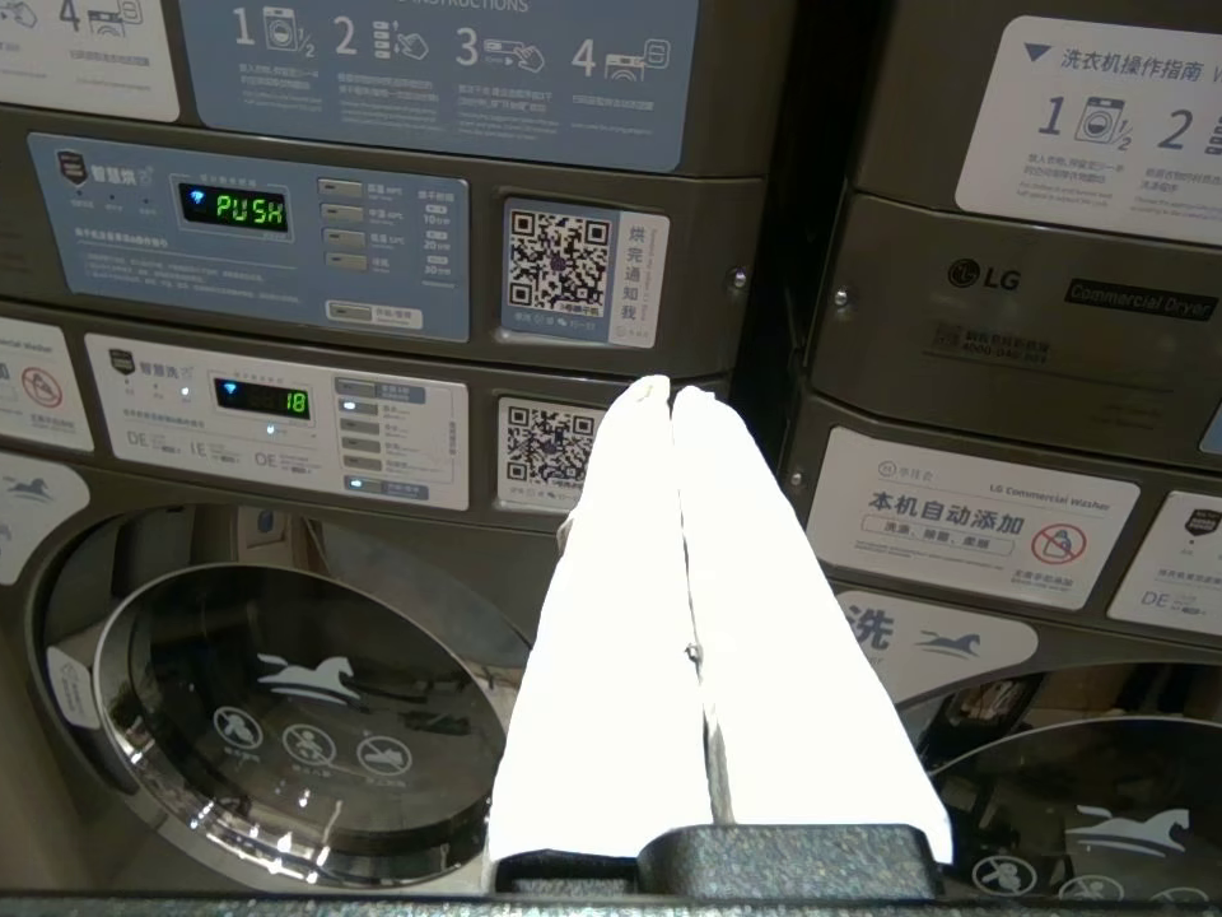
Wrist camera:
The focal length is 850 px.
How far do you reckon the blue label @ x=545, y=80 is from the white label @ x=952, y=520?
About 37.4 centimeters.
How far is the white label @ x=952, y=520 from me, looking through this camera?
About 55.8 centimeters.
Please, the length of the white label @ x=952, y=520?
About 19.1 centimeters.
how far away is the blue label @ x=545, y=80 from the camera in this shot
About 46.0 centimeters.
